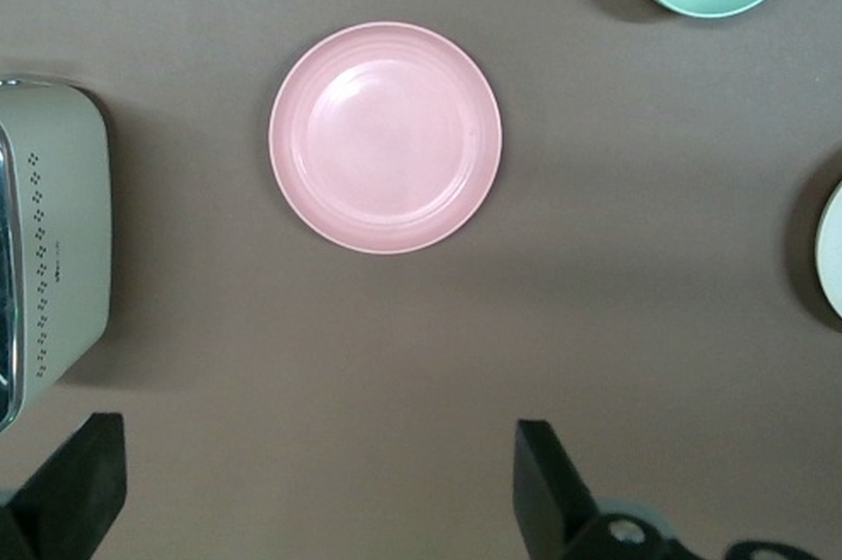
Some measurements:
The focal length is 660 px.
the pink plate real width:
202 mm
